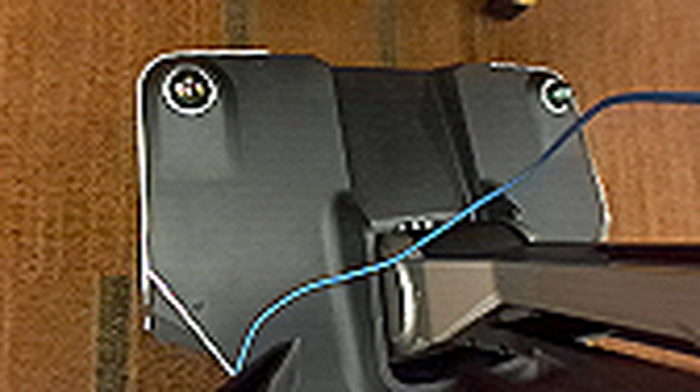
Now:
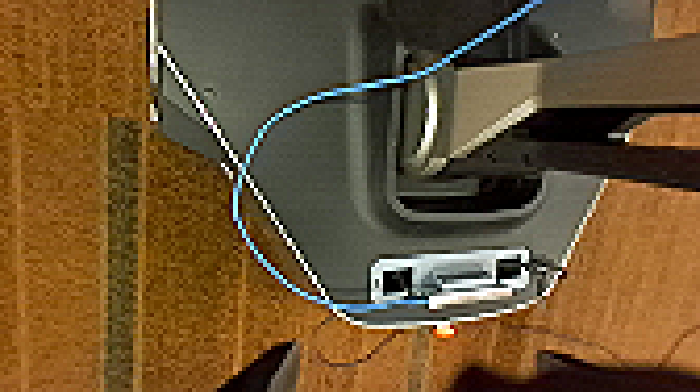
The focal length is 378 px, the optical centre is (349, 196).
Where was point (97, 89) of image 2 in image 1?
[90, 250]
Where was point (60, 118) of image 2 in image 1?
[52, 285]
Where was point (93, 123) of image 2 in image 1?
[84, 283]
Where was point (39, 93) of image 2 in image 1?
[34, 264]
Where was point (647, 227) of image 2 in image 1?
hidden
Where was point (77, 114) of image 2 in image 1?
[68, 278]
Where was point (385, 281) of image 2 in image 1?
out of view
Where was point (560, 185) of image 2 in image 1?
hidden
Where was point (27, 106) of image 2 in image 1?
[19, 277]
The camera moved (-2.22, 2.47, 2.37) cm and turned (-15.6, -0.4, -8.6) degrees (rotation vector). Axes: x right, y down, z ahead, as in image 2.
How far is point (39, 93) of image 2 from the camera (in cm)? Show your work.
Match in image 1: (34, 264)
Lens distortion: small
With the camera's turn undone = (34, 264) rotated by (15.6, 0.4, 8.6) degrees = (38, 113)
Parallax in y = 113 − 93 = 20 px
Pixels from centre = 113 − 196 = -83 px
Depth = (focal length × move down − pixels from centre × move ahead) ÷ parallax = (378 × 2.47 − (-83) × 2.37) ÷ 20 = (933.66 − (-196.71)) ÷ 20 = 1130.37 ÷ 20 = 56.5 cm
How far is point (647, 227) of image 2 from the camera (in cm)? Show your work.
Match in image 1: hidden, so can't triangulate
Depth ≈ 107.0 cm
